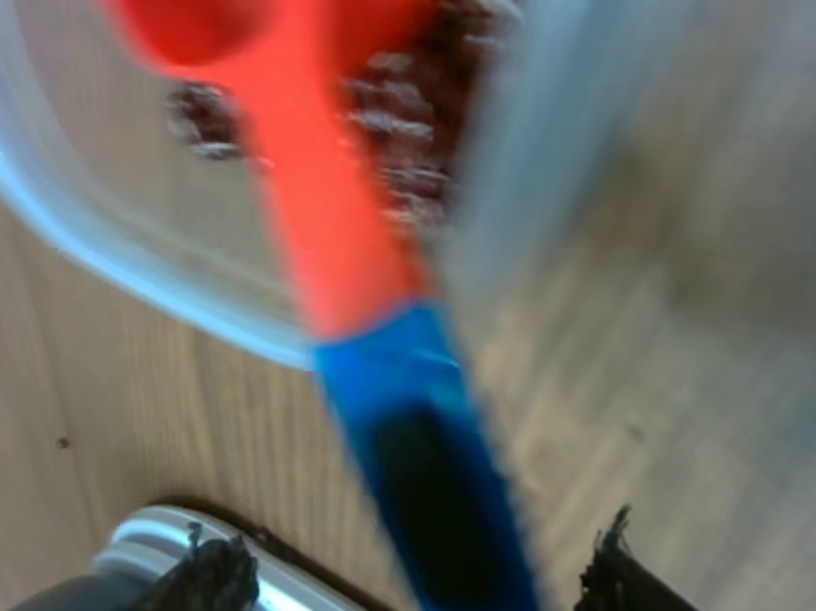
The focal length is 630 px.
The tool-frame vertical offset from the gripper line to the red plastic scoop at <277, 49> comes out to 7.2cm up.
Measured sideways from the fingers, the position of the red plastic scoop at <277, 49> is 1.9cm to the left.
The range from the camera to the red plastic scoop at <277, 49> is 8.3cm.
